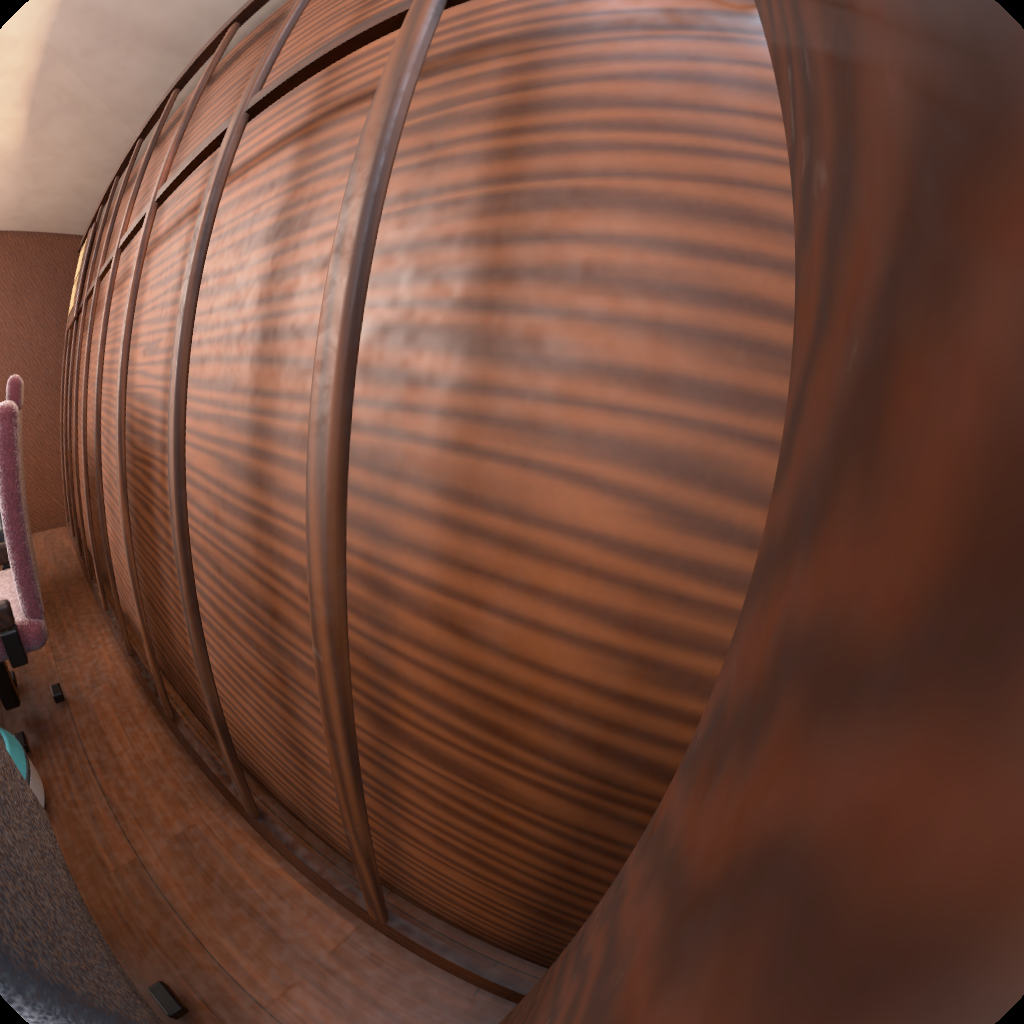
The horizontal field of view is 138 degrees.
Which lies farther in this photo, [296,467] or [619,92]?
[296,467]

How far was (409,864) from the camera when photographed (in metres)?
0.76

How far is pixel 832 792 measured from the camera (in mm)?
26

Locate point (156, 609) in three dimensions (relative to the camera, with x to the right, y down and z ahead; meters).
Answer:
(-1.460, 0.400, 1.281)

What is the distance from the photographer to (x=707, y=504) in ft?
1.28

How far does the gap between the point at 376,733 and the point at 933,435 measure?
2.718 feet

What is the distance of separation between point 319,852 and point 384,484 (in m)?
1.23

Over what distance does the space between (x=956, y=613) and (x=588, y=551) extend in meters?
0.44

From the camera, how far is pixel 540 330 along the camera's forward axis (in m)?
0.44

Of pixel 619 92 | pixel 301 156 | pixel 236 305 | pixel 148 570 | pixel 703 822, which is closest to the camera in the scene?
pixel 703 822

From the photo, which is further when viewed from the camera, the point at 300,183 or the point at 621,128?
the point at 300,183

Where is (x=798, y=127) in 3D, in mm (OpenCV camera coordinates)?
(78, -105, 62)

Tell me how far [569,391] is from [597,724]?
399mm

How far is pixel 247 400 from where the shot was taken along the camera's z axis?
2.319ft

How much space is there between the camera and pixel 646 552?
424mm

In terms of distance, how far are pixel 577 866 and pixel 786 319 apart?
2.719 feet

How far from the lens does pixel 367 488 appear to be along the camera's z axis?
1.912 ft

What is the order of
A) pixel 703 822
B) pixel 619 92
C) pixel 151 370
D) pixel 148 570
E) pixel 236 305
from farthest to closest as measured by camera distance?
1. pixel 148 570
2. pixel 151 370
3. pixel 236 305
4. pixel 619 92
5. pixel 703 822

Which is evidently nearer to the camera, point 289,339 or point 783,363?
point 783,363

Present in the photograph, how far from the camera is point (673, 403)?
38.8 centimetres

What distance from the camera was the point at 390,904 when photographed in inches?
31.81

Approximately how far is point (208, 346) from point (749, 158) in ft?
3.58

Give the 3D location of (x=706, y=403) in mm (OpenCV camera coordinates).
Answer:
(189, -105, 374)
